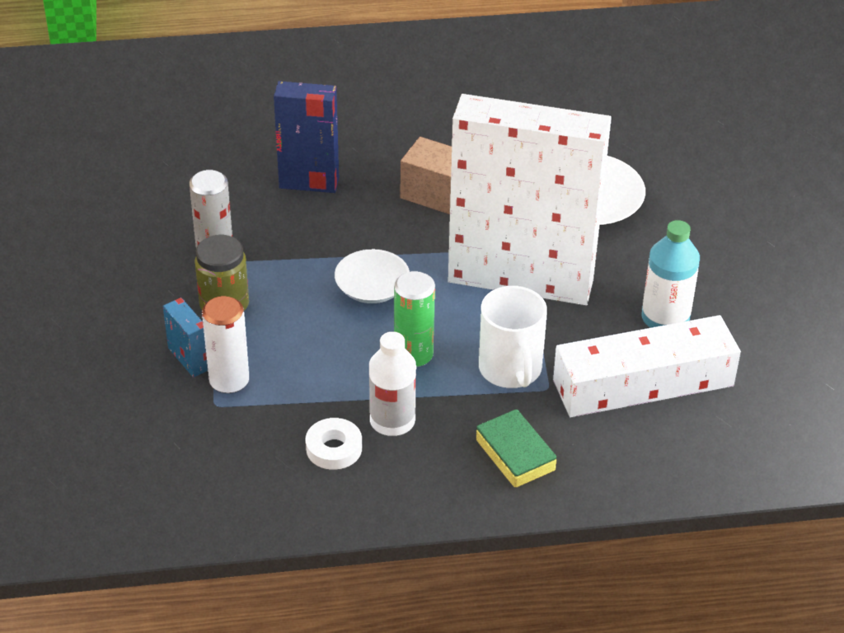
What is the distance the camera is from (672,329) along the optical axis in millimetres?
2302

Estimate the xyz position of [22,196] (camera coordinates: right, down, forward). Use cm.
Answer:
(-59.6, -17.9, 258.5)

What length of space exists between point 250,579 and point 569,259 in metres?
0.877

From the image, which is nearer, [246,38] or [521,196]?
[521,196]

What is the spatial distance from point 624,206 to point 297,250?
0.489 meters

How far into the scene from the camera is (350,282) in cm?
244.8

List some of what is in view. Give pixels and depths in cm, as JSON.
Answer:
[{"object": "mug", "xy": [516, 346], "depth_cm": 225.8}]

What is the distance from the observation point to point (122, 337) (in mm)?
2373

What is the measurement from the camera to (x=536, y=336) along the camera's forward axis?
2.261 metres

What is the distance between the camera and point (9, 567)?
208.8 centimetres

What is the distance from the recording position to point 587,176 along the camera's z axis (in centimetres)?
227.1

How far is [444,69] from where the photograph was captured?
9.277 feet

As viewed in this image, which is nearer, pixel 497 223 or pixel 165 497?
pixel 165 497

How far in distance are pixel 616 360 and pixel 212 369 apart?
0.530 metres

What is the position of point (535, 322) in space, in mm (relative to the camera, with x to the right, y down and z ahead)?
(152, 8, 2320)

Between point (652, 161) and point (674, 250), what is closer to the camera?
point (674, 250)

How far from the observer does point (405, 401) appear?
2.211 meters

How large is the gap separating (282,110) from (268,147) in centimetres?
18.2
